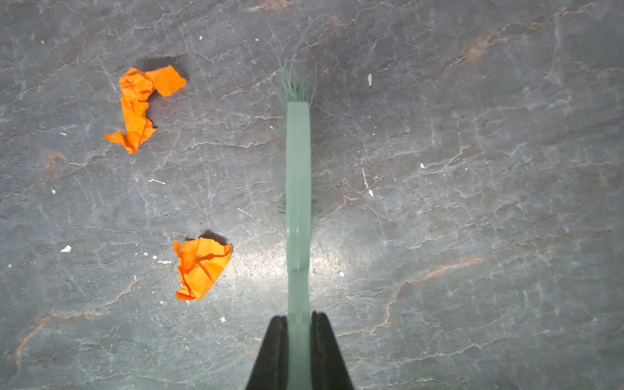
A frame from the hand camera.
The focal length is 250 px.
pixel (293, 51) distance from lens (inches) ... 8
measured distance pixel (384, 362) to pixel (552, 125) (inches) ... 10
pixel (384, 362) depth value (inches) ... 10
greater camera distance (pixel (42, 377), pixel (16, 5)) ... pixel (42, 377)
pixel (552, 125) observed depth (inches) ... 9
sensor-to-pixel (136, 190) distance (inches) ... 9
